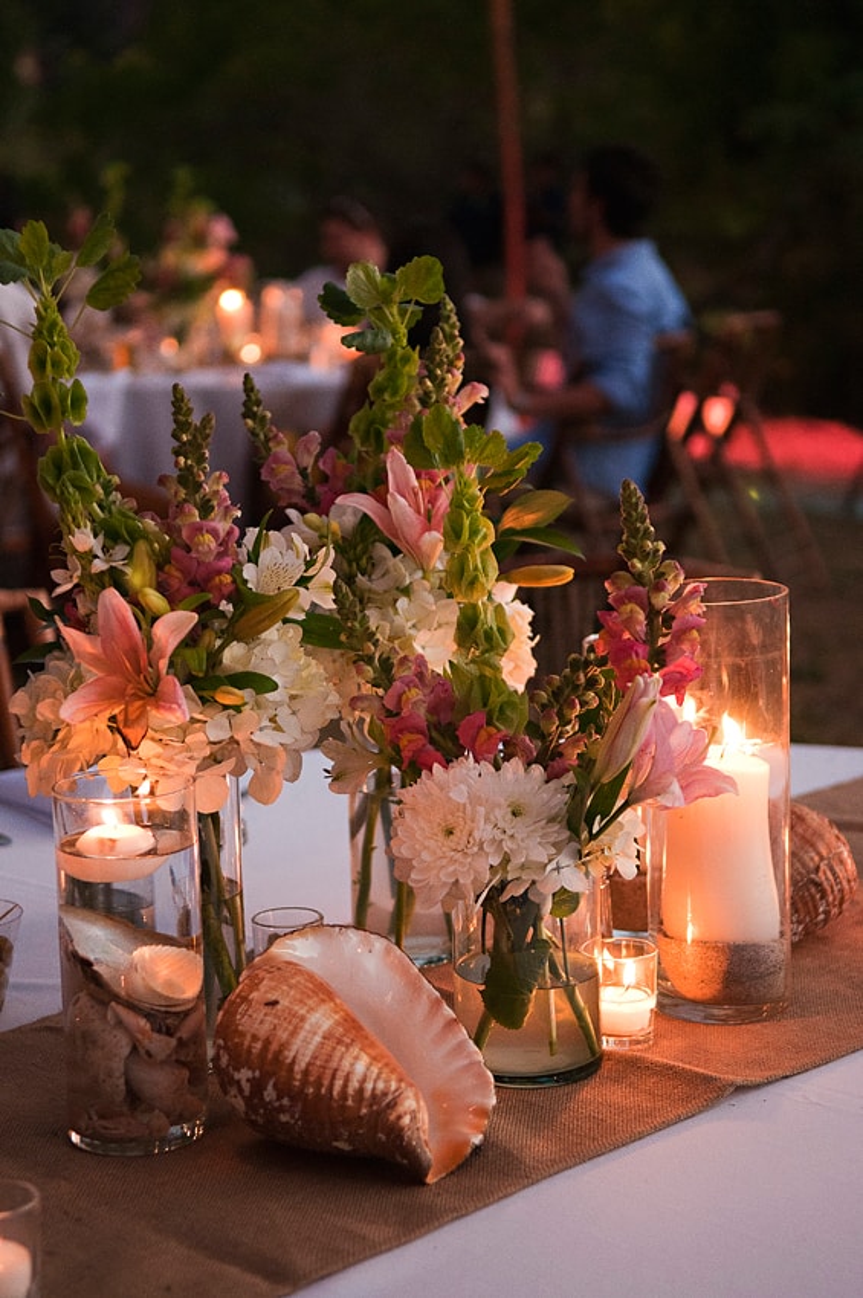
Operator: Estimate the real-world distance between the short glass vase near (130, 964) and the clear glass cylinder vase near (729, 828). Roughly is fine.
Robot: Approximately 0.4 m
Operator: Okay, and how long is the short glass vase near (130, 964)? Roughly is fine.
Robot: Approximately 0.2 m
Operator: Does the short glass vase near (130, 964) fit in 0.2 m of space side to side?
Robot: Yes
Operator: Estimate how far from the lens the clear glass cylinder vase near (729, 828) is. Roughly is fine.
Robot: Approximately 1.8 m
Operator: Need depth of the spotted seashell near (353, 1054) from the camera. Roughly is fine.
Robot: Approximately 1.5 m
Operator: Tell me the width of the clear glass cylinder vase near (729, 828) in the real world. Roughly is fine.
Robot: Approximately 0.1 m
